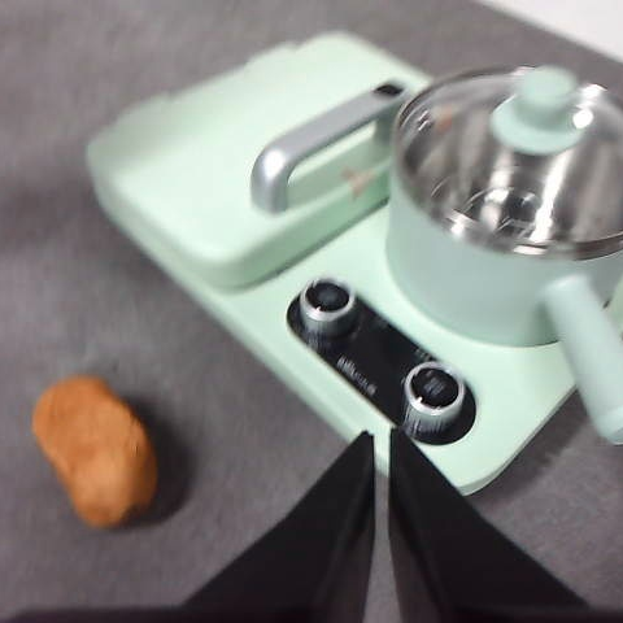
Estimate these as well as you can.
Compute the real length of the potato at x=94, y=449.
roughly 8.9 centimeters
Guess how far the potato at x=94, y=449 is from the lens.
roughly 31.5 centimeters
what depth is the small steamer at x=510, y=248 at
roughly 29.6 centimeters
